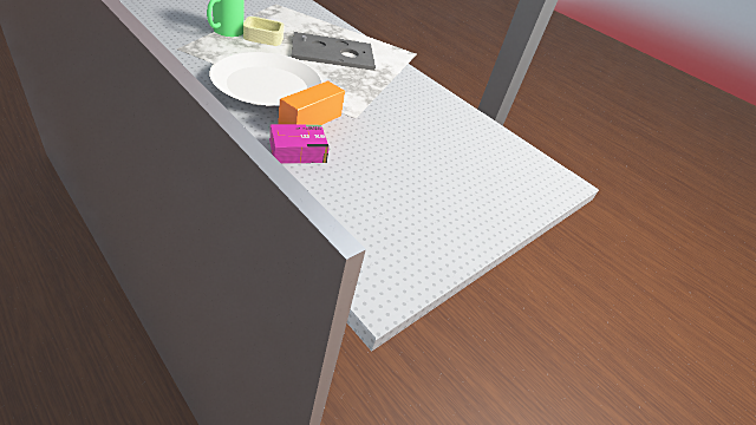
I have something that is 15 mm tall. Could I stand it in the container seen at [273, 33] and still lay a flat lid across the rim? yes
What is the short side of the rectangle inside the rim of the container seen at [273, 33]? 59 mm
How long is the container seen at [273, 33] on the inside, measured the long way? 76 mm
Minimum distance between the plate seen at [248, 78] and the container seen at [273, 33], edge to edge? 92 mm
